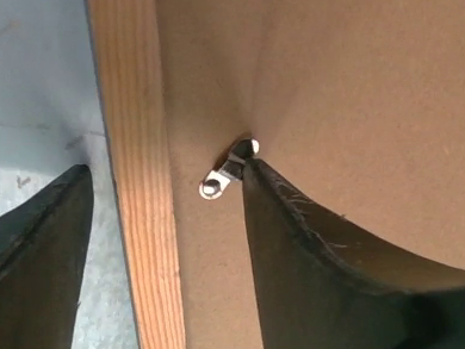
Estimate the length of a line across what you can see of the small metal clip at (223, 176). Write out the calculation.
Physical span ~ 2.5 cm
Endpoints: (205, 198), (256, 139)
Apparent span = sqrt((256 - 205)**2 + (198 - 139)**2) = 78 px
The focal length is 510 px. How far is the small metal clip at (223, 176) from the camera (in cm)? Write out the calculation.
Distance from the camera = focal length * physical span / apparent span = 510 * 2.5 / 78 = 16.3 cm
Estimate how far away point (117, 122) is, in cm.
14.3
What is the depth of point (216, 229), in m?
0.168
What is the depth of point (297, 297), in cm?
7.9
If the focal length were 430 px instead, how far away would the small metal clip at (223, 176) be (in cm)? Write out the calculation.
Distance from the camera = focal length * physical span / apparent span = 430 * 2.5 / 78 = 13.8 cm
